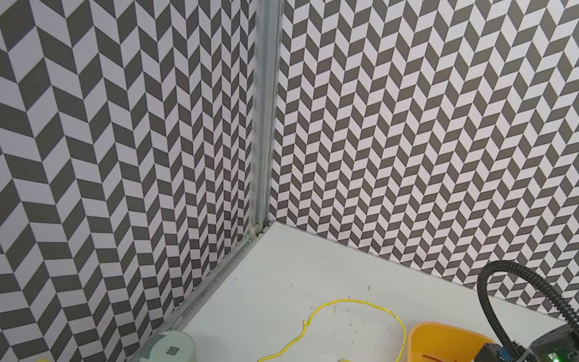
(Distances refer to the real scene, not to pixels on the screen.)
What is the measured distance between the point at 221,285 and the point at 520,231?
601mm

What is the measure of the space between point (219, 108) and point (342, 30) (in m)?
0.260

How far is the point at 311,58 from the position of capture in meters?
0.686

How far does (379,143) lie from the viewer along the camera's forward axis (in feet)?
2.222

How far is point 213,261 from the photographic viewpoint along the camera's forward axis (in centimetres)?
67.9

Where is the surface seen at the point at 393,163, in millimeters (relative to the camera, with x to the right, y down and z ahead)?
(224, -35, 675)

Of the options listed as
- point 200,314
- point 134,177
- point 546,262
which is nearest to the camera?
point 134,177

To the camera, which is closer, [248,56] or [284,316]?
[284,316]

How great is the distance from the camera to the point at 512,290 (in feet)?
2.049

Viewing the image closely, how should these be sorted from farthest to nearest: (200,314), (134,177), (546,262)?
(546,262), (200,314), (134,177)

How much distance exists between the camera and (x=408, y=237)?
70.7 centimetres

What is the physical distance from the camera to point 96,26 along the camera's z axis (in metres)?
0.384

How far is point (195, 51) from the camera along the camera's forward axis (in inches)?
20.28

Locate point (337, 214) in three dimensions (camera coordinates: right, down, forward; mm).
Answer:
(118, 76, 767)

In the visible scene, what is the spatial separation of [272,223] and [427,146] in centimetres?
40.6

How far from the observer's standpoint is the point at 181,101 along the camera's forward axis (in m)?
0.509

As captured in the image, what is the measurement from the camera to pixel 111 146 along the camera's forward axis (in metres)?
0.420

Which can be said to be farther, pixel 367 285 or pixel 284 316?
pixel 367 285

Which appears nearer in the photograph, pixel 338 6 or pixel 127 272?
pixel 127 272

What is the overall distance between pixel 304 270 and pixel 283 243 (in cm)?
9.3

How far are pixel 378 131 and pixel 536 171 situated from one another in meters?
0.313

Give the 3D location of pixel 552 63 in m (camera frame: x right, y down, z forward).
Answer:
(0.432, -0.186, 0.502)

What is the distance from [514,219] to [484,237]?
69 millimetres
